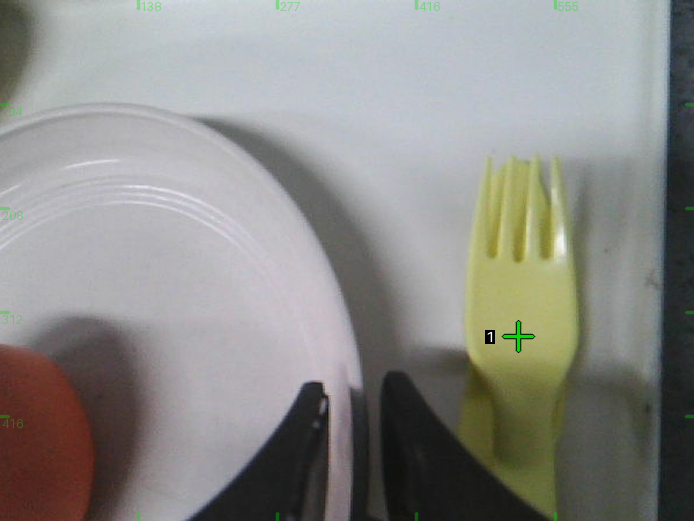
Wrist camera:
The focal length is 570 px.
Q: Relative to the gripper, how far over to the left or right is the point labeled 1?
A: The left/right gap between the gripper fingers and the point labeled 1 measures 34 mm right.
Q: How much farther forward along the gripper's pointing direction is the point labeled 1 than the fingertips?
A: In the pointing direction, the distance still to close between the jaws and the point labeled 1 is 15 mm.
